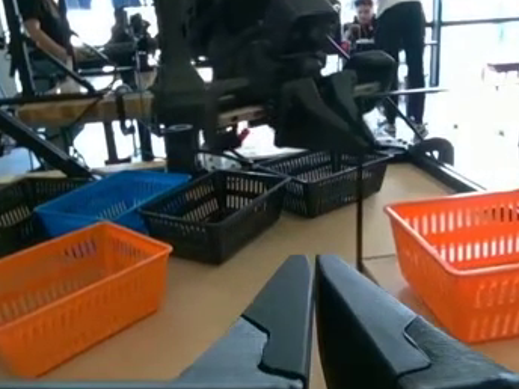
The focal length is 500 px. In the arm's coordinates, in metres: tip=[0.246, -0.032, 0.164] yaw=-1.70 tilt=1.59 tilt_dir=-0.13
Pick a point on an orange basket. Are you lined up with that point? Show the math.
Orange basket: pixel (61, 318)
Spot straight below the gripper: below the picture
Gap right in the picture ≈ -0.178 m
Gap up in the picture ≈ 0.218 m
Picture right, in the arm's axes = (cos(yaw), sin(yaw)) = (cos(-1.70), sin(-1.70)) = (-0.129, -0.992)
Picture up, in the arm's axes = (-sin(yaw), cos(yaw)) = (0.992, -0.129)
Move = gap right × picture right + gap up × picture up = -0.178 × (-0.129, -0.992) + 0.218 × (0.992, -0.129) = (0.239, 0.148) m
Goal = tip + move = (0.246, -0.032) + (0.239, 0.148) = (0.485, 0.116) m
Length of the move = √(0.239² + 0.148²) = 0.281 m
Lined up (within 0.02 m)? 0.281 ≥ 0.02, so no
